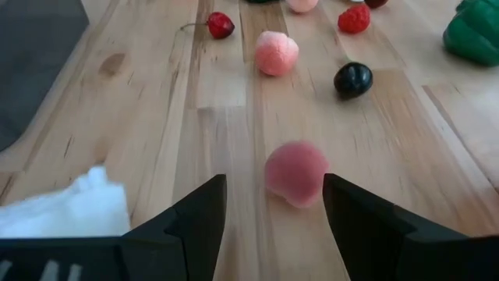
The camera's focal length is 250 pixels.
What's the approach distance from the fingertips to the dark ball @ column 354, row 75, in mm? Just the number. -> 77
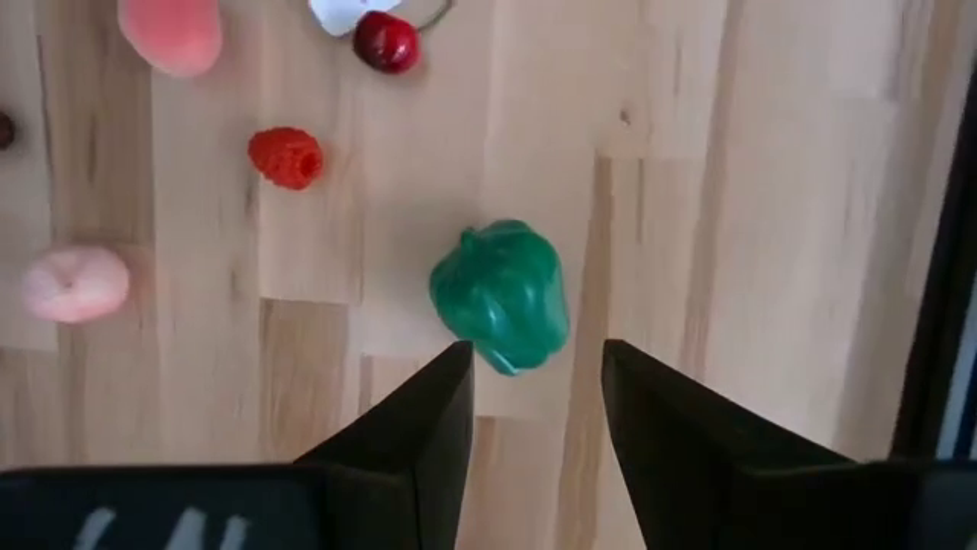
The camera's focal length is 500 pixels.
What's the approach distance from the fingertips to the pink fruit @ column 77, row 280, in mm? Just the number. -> 75
